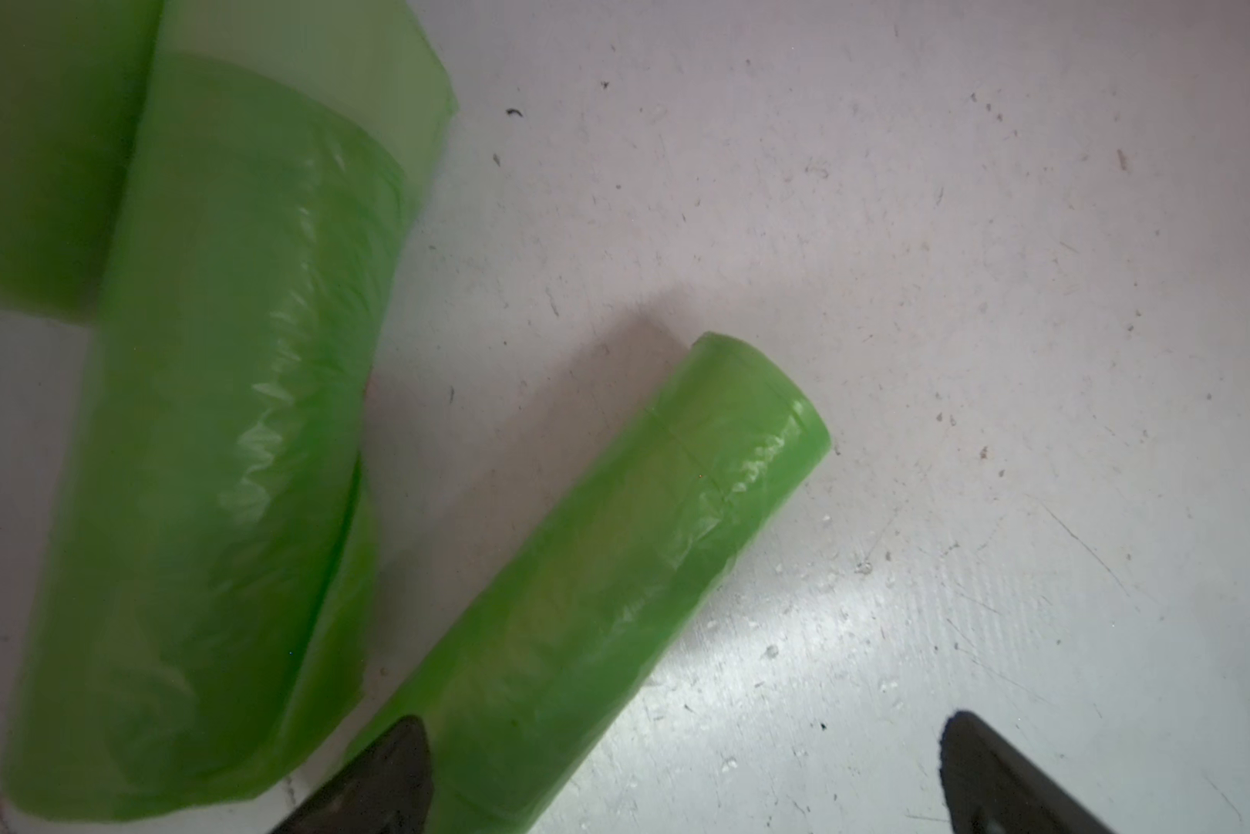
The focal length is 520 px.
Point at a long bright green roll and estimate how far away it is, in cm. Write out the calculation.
Pixel: (540, 663)
Opposite edges: (435, 794), (783, 374)
Size in the image = sqrt((783 - 435)**2 + (794 - 374)**2) = 545 px
Actual size ~ 10.5 cm
Distance = focal length * actual size / size in the image = 520 * 10.5 / 545 = 10.0 cm
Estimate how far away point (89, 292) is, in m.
0.10
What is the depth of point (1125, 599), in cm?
18.6
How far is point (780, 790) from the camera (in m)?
0.16
